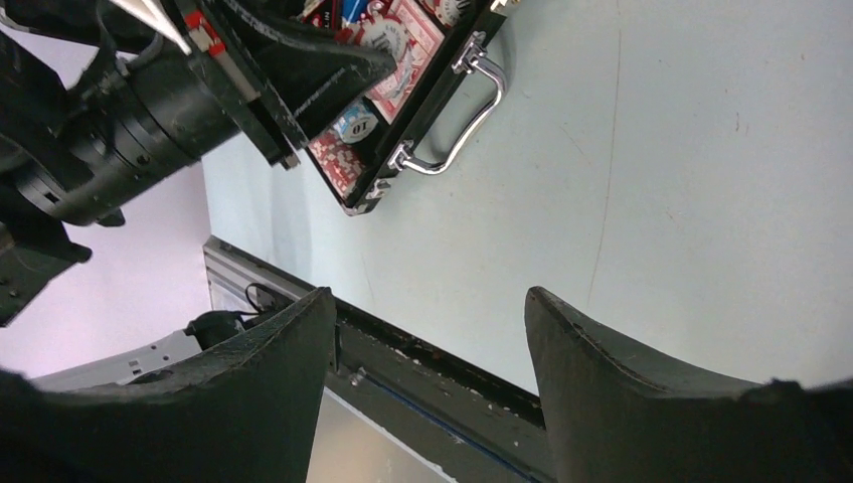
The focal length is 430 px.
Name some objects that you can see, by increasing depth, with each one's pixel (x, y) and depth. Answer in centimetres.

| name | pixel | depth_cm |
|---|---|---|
| black case with handle | [462, 51] | 30.1 |
| red playing card box | [427, 37] | 33.2 |

